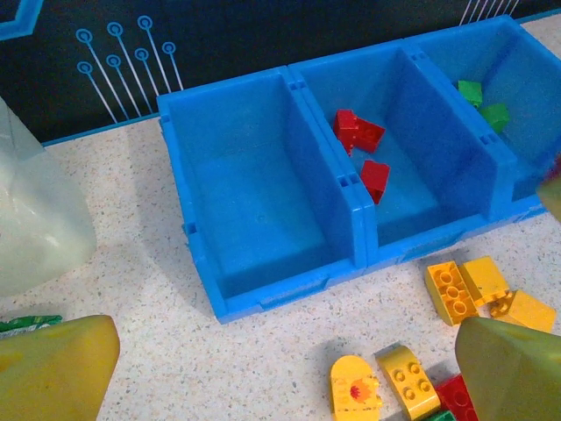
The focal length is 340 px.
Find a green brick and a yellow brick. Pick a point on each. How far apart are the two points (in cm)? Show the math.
Green brick: at (495, 113), depth: about 46.3 cm
Yellow brick: at (404, 373), depth: about 31.8 cm
Offset in the image plane: about 33.7 cm
Depth offset = 46.3 - 31.8 = 14.5 cm
Straight-line distance = sqrt(offset in the image plane^2 + depth offset^2) = sqrt(33.7^2 + 14.5^2) = 36.7 cm
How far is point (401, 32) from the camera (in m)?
0.575
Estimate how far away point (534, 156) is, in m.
0.448
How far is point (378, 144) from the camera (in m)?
0.460
